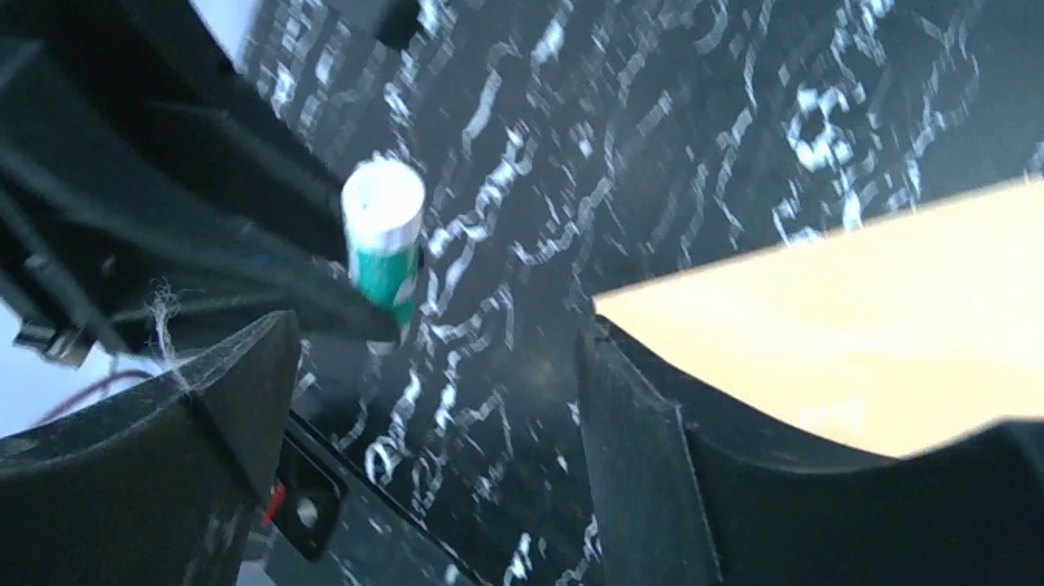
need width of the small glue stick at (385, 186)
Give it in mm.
19 millimeters
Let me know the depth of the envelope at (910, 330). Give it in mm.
308 millimeters
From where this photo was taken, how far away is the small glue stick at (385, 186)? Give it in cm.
17.2 centimeters
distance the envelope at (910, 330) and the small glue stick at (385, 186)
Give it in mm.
269 millimeters
